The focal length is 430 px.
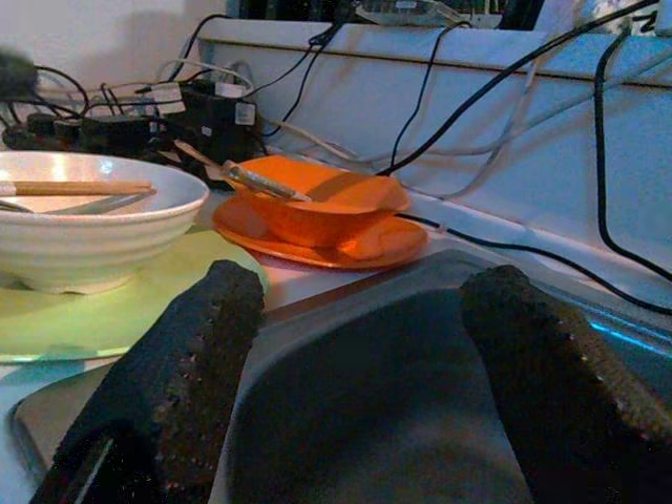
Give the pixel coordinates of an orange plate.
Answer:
(378, 245)

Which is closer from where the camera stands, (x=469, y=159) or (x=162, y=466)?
(x=162, y=466)

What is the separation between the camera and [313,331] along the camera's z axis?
279 mm

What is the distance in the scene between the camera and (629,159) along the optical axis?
1.277ft

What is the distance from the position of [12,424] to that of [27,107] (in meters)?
0.658

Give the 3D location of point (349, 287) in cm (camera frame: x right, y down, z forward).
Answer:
(1.1, 3.2, 34.5)

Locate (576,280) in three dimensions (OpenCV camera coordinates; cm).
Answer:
(24.8, 3.4, 43.1)

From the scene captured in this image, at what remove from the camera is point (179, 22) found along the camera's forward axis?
769 mm

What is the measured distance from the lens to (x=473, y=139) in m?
0.483

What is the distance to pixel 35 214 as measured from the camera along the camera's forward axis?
0.196 meters

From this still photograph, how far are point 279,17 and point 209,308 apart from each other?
2.501ft

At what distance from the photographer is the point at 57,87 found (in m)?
0.670

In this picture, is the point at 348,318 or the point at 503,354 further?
the point at 348,318

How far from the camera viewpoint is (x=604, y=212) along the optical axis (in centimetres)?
35.6

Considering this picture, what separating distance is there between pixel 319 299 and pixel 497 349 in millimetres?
237

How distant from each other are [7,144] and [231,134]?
306mm

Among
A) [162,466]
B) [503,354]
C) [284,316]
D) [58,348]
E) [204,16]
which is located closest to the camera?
[162,466]

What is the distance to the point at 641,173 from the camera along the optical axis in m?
0.386
